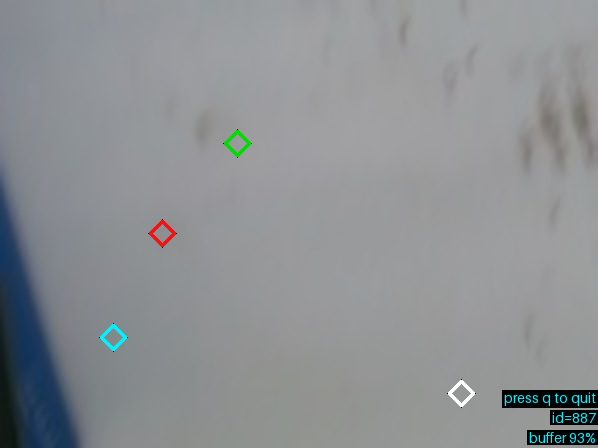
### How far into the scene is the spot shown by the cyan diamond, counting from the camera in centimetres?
~31.2cm

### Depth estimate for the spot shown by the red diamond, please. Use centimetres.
~30.4cm

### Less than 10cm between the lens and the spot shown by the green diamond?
no

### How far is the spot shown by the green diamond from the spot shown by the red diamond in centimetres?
~4.4cm

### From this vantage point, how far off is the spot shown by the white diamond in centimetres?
~31.5cm

